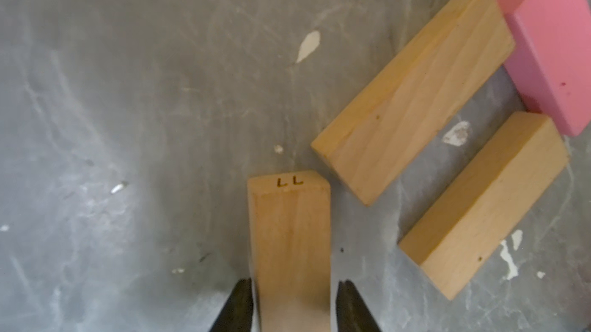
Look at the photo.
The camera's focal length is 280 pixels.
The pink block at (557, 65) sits 10.5 cm from the camera.
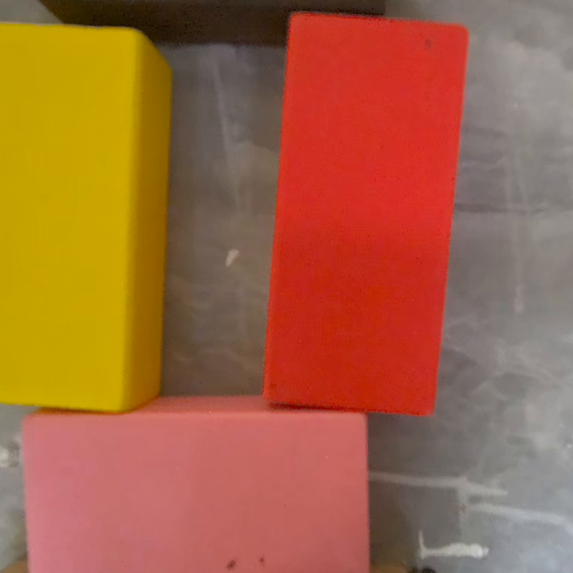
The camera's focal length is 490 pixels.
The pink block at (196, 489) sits 8.4 cm from the camera.
